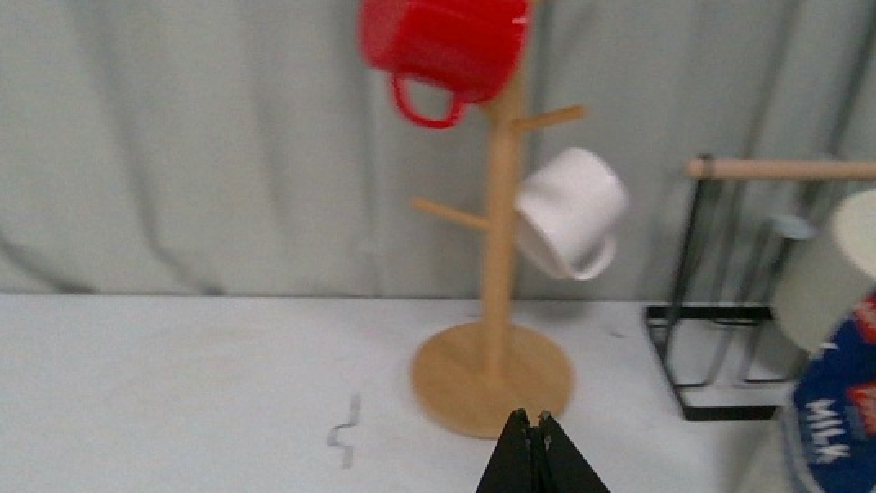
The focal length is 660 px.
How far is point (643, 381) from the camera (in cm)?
51.9
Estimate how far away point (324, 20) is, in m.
0.444
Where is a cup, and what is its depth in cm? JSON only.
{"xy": [443, 20], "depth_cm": 32.3}
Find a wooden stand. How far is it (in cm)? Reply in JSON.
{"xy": [486, 368], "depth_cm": 49.4}
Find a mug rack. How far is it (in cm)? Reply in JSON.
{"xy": [732, 306], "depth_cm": 58.4}
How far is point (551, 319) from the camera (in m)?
0.586
